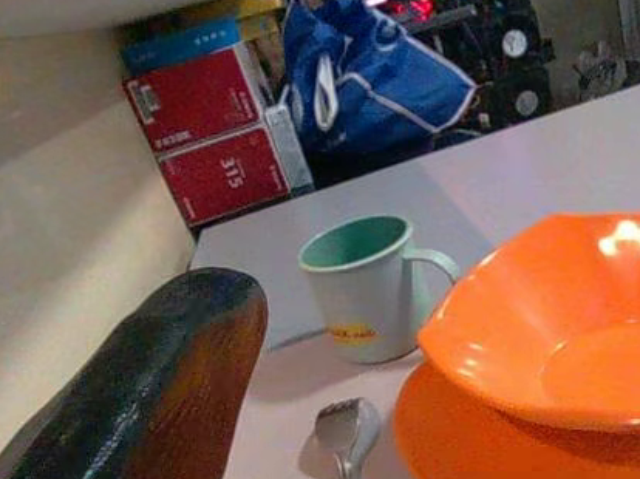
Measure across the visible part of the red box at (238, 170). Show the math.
Actual size: about 14.5 cm
Endpoints: (173, 192), (277, 158)
Size in pixels = sqrt((277 - 173)^2 + (192 - 158)^2) = 109 px
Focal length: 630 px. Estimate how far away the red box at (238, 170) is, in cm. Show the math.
Distance from the camera = focal length * actual size / size in pixels = 630 * 14.5 / 109 = 83.8 cm
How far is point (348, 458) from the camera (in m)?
0.340
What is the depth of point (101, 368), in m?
0.067
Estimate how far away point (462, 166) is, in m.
0.765
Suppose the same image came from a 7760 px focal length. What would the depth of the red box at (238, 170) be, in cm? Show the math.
Distance from the camera = focal length * actual size / size in pixels = 7760 * 14.5 / 109 = 1032.3 cm
